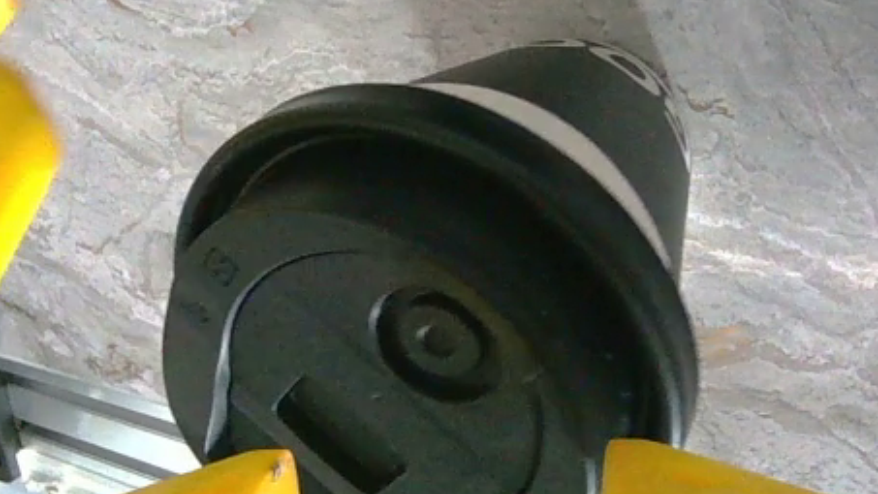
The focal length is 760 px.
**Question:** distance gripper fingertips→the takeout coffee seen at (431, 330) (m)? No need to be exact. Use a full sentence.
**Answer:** The Euclidean distance from the gripper fingertips to the takeout coffee seen at (431, 330) is 0.02 meters.

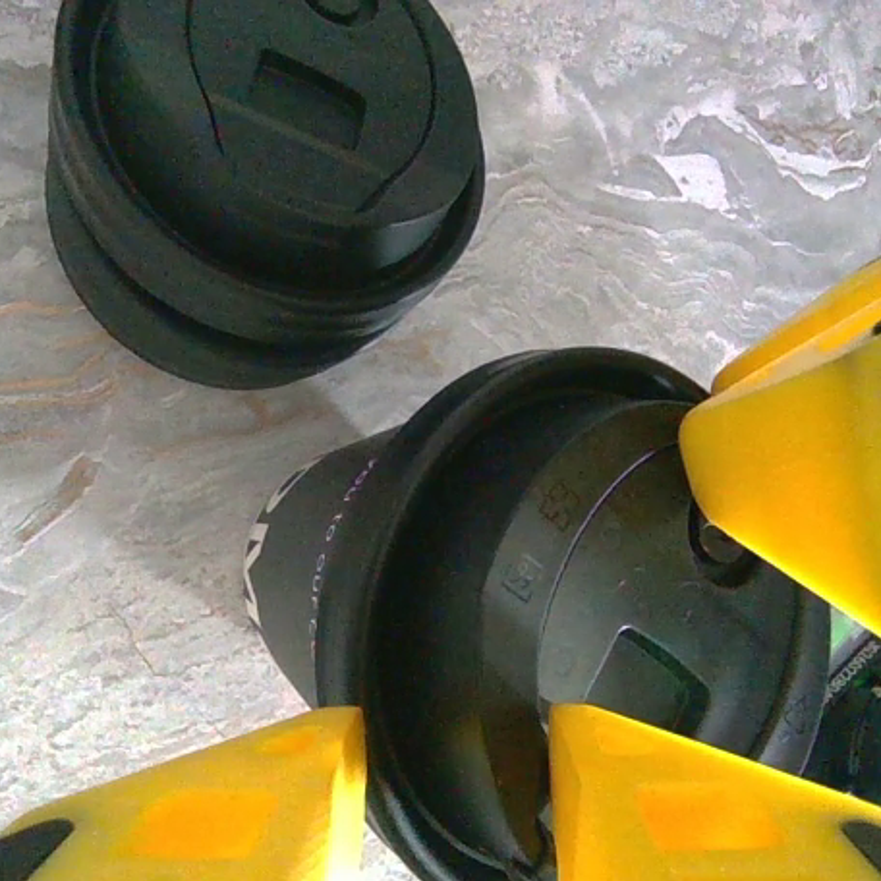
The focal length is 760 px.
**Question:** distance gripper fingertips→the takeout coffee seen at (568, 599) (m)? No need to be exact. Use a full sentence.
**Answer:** The Euclidean distance from the gripper fingertips to the takeout coffee seen at (568, 599) is 0.02 meters.

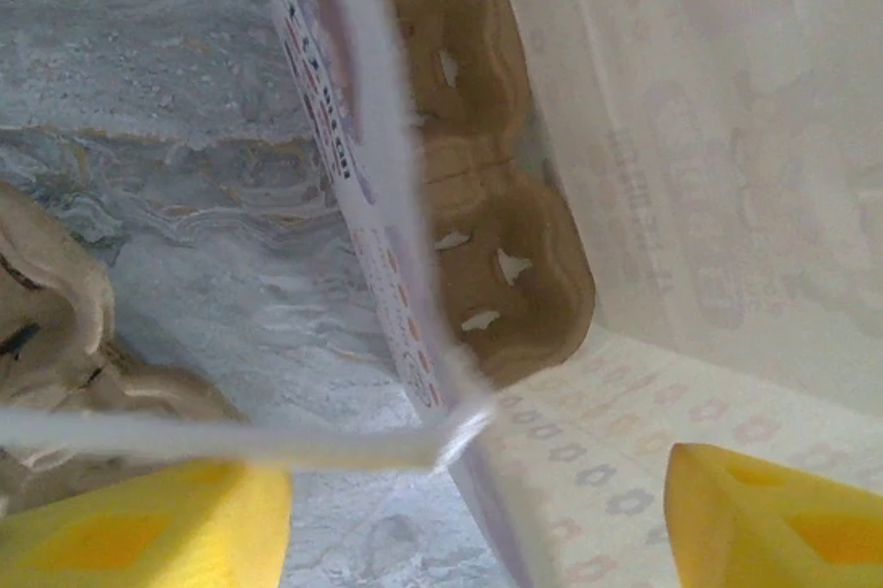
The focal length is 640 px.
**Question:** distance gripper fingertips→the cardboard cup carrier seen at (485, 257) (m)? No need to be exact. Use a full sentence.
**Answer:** The Euclidean distance from the gripper fingertips to the cardboard cup carrier seen at (485, 257) is 0.27 meters.

